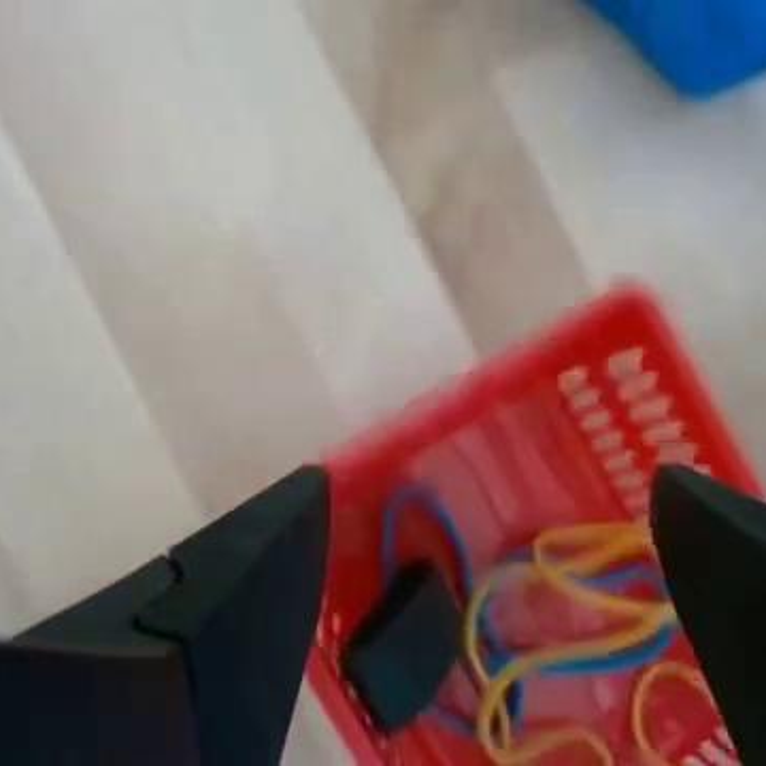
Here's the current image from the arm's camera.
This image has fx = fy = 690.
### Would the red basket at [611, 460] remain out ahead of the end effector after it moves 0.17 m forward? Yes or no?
no

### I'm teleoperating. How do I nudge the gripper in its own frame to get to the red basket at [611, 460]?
right 0.042 m, down 0.041 m, forward 0.092 m

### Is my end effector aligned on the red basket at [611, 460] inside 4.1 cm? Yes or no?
no

